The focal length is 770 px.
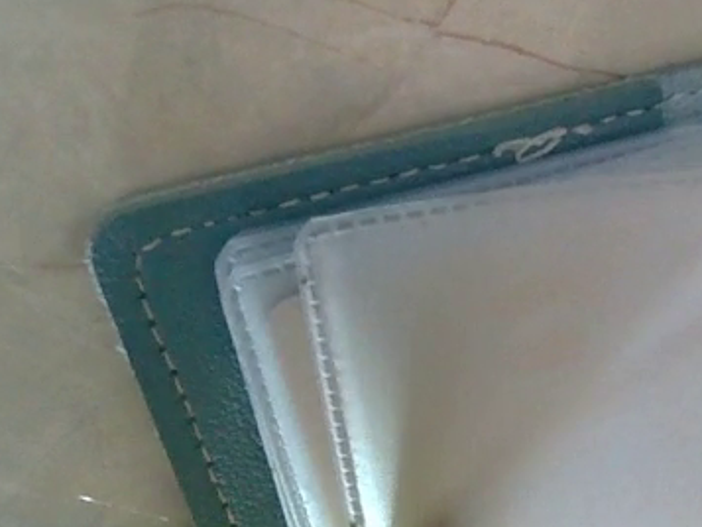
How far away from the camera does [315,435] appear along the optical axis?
8.3 cm

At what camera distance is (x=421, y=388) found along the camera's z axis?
0.266ft

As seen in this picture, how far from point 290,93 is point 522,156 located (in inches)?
0.94

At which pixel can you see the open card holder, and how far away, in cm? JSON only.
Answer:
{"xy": [175, 351], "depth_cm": 8.0}

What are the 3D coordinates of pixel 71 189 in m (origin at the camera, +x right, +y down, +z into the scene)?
(-0.025, -0.007, 0.072)

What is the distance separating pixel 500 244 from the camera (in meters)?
0.077

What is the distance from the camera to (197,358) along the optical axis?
0.263 feet

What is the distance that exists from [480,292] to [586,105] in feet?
0.072

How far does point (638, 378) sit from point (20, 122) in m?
0.068

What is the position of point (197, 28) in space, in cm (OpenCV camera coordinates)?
(-1.3, -2.0, 6.9)

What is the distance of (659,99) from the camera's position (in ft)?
0.256

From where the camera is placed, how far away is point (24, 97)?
6.9 cm

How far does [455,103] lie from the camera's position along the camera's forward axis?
0.250ft

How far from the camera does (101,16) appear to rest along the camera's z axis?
0.220ft
